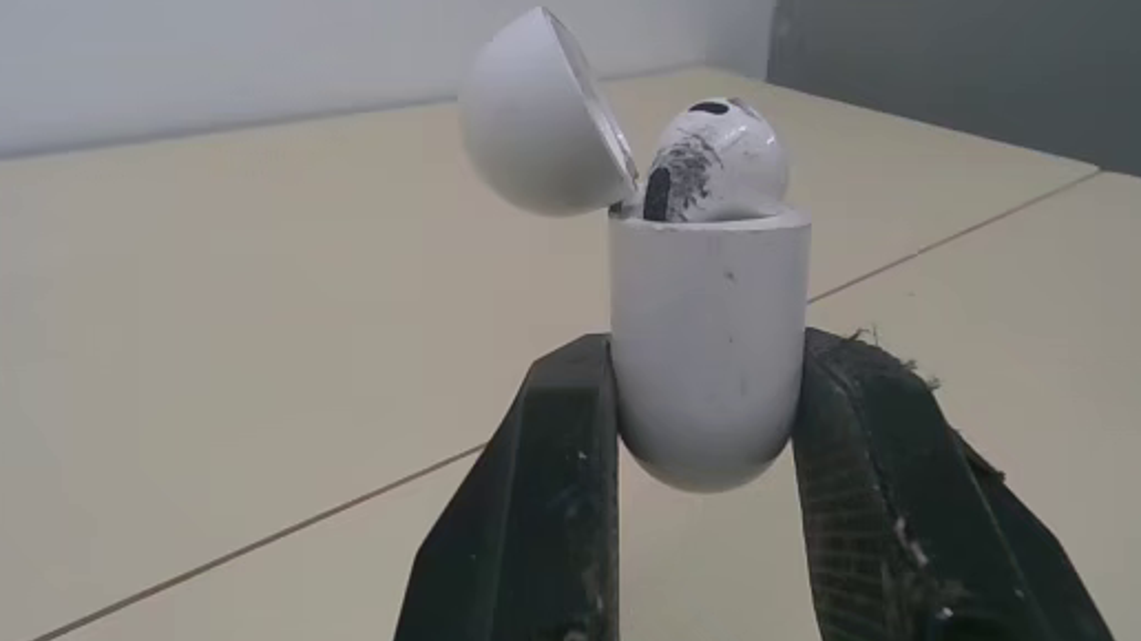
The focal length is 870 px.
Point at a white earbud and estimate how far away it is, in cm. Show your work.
Location: (719, 158)
Endpoints: (655, 160), (786, 160)
Size in pixels = 786 - 655 = 131 px
True size ≈ 1.3 cm
Depth = focal length × true size / size in pixels = 870 × 1.3 / 131 = 8.6 cm
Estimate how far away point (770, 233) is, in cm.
7.8
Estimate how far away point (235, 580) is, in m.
0.219
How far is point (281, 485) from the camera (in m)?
0.254
